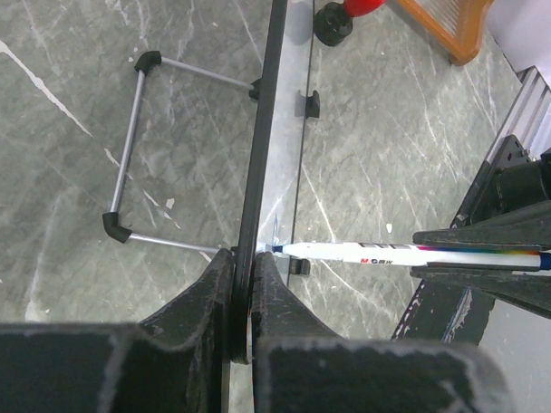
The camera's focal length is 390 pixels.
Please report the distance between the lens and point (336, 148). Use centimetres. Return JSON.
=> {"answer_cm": 41.4}
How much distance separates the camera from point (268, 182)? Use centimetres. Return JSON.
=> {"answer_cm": 14.3}
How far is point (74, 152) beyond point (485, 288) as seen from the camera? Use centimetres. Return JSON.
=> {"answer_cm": 10.5}
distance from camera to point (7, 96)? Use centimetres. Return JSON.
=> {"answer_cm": 26.2}
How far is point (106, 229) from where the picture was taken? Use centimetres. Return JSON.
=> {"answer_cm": 27.8}
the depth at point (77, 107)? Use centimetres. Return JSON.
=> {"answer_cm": 28.5}
